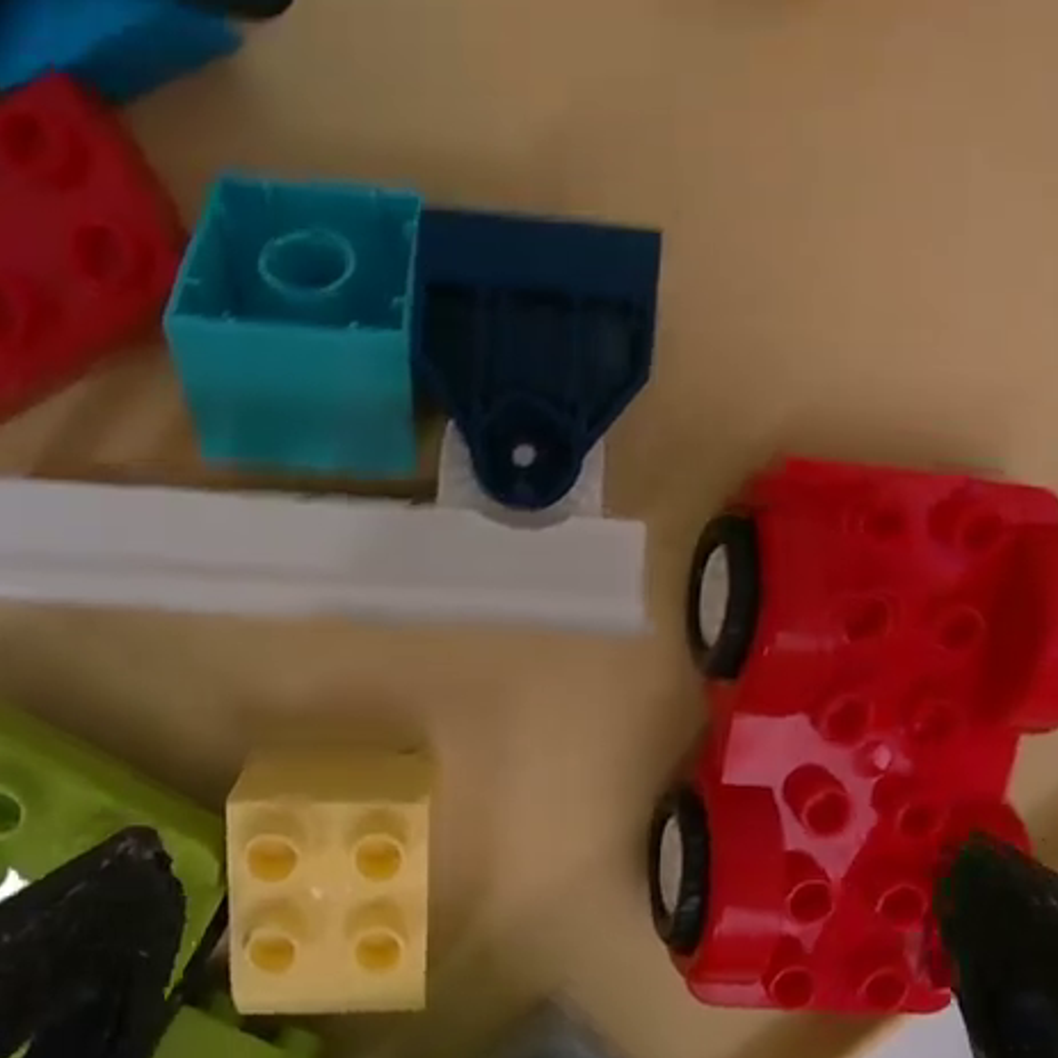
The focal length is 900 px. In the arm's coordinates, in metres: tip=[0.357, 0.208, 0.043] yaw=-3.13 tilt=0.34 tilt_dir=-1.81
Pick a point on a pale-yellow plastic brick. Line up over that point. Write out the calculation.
Pale-yellow plastic brick: at (327, 890)
Spot straight below the gripper: (520, 697)
Offset right in the image ≈ -0.033 m
Offset up in the image ≈ -0.026 m
Image right, in the arm's axes = (cos(yaw), sin(yaw)) = (cos(-3.13), sin(-3.13)) = (-1.000, -0.012)
Image up, in the arm's axes = (-sin(yaw), cos(yaw)) = (0.012, -1.000)
Move = offset right × image right + offset up × image up = -0.033 × (-1.000, -0.012) + (-0.026) × (0.012, -1.000) = (0.033, 0.026) m
Goal = tip + move = (0.357, 0.208) + (0.033, 0.026) = (0.390, 0.234) m
Distance to move = √(0.033² + 0.026²) = 0.042 m
Lined up already (within 0.02 m)? 0.042 ≥ 0.02, so no
